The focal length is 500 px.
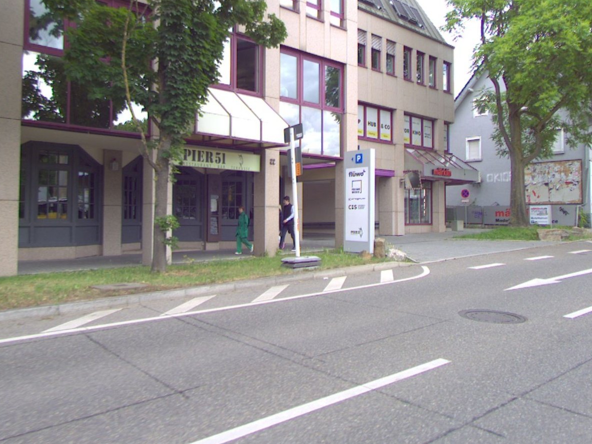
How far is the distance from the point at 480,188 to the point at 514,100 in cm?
1212

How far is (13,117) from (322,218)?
20259 mm

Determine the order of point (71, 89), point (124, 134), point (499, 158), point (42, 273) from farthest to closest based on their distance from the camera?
point (499, 158) > point (124, 134) > point (71, 89) > point (42, 273)

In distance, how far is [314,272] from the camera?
10028 mm

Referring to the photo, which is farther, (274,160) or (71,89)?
(274,160)

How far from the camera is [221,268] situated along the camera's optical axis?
410 inches

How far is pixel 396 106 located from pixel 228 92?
13.3 metres

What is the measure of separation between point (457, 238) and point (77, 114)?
16.2 m

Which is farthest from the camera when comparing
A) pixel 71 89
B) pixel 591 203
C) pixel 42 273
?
pixel 591 203

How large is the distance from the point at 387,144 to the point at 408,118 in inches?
99.4

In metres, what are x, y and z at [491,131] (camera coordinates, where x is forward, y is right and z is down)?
(34.86, 13.21, -5.98)

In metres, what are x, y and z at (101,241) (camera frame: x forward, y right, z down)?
(14.75, -5.98, 0.60)

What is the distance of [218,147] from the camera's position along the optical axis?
1528cm

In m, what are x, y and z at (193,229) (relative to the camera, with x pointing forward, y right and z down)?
(17.29, -3.64, 0.27)

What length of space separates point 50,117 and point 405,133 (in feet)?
62.0

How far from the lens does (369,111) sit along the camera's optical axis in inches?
939

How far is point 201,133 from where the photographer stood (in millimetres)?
13621

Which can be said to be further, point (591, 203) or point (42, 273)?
point (591, 203)

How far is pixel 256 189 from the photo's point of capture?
50.1 feet

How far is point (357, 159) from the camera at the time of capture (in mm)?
14864

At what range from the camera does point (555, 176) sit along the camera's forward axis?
3203cm

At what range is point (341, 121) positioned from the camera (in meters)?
17.6

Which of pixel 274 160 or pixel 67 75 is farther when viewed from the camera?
pixel 274 160
